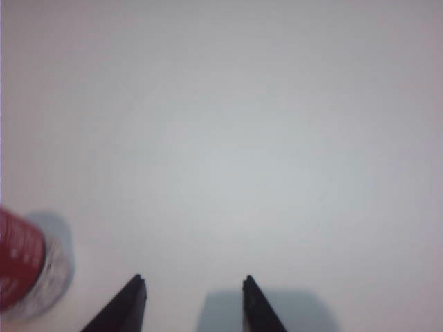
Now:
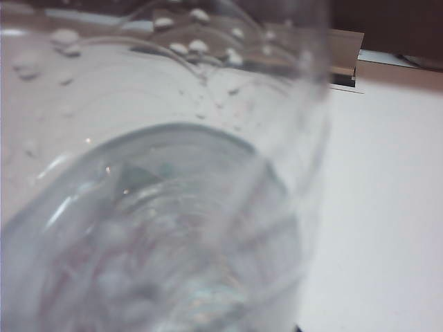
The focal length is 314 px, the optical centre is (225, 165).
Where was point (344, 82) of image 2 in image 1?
out of view
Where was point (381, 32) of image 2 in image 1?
out of view
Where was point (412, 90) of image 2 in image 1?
out of view
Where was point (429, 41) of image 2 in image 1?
out of view
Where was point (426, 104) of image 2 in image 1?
out of view
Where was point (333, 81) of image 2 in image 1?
out of view
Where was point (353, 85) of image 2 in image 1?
out of view
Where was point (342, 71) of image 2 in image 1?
out of view
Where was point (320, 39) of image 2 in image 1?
out of view
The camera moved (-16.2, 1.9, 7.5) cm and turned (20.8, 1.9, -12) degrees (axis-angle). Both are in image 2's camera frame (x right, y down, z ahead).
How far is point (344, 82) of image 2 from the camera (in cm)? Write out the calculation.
Match in image 1: out of view, so can't triangulate
Estimated depth: about 46.1 cm
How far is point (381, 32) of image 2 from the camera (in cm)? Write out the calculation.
Match in image 1: out of view, so can't triangulate
Estimated depth: about 48.4 cm
